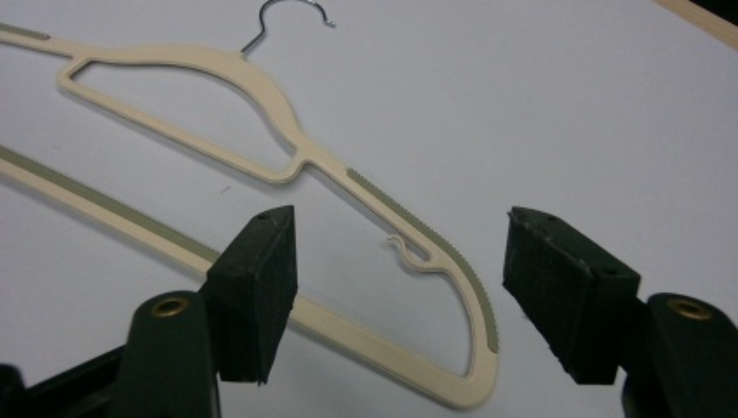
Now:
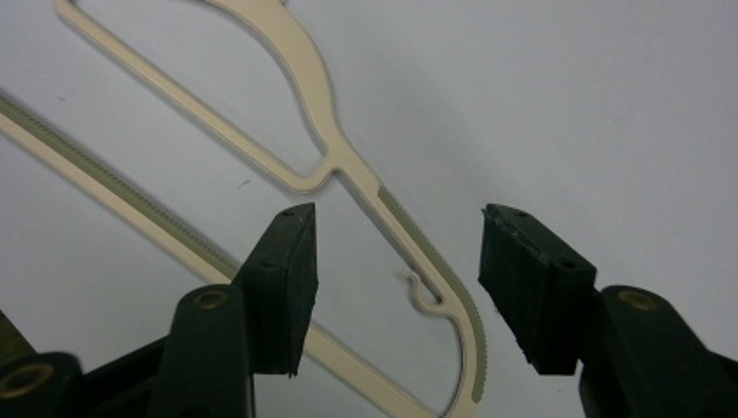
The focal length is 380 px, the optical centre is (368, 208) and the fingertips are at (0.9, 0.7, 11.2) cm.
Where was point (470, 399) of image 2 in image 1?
[488, 350]
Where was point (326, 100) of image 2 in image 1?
[289, 114]
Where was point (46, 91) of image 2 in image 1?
[42, 143]
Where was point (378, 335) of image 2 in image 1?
[374, 302]
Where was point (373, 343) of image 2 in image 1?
[371, 311]
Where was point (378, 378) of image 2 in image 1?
[384, 346]
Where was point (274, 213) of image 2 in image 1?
[250, 215]
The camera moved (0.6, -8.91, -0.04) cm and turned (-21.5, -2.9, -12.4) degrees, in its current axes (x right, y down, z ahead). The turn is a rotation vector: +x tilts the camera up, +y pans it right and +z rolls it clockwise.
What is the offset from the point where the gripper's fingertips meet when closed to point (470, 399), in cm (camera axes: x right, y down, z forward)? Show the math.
In image 1: (488, 350)
Lens distortion: small
With the camera's turn undone = (488, 350) rotated by (21.5, 2.9, 12.4) degrees = (483, 226)
Shift in y = 226 - 399 = -173 px
Pixels from centre = 226 - 208 = 18 px
Depth = (focal length * move down - pixels from centre * move ahead) / shift = (380 * (-8.91) - 18 * (-0.04)) / (-173) = (-3385.8 - (-0.72)) / (-173) = -3385.08 / (-173) = 19.6 cm
Right of the camera: about 5.3 cm
Down from the camera: about 10.0 cm
From the fingertips = (right, down, depth) - fingertips = (5.3, 10.0, 19.6) - (0.9, 0.7, 11.2) = (4.4, 9.3, 8.4) cm
If I closed now, would that point be between the fingertips? no
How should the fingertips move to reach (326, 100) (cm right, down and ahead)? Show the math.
In image 1: (289, 114)
Lens distortion: small
With the camera's turn undone = (289, 114) rotated by (21.5, 2.9, 12.4) degrees = (339, -76)
Shift in y = -76 - 100 = -176 px
Pixels from centre = -76 - 208 = -284 px
Depth = (focal length * move down - pixels from centre * move ahead) / shift = (380 * (-8.91) - (-284) * (-0.04)) / (-176) = (-3385.8 - 11.36) / (-176) = -3397.16 / (-176) = 19.3 cm
Right of the camera = (x - centre x) * depth / focal length = (326 - 368) * 19.3 / 380 = -2.1 cm
Down from the camera = (y - centre y) * depth / focal length = (100 - 208) * 19.3 / 380 = -5.5 cm
From the fingertips = (right, down, depth) - fingertips = (-2.1, -5.5, 19.3) - (0.9, 0.7, 11.2) = (-3.0, -6.2, 8.1) cm
If I closed now, would that point be between the fingertips? no
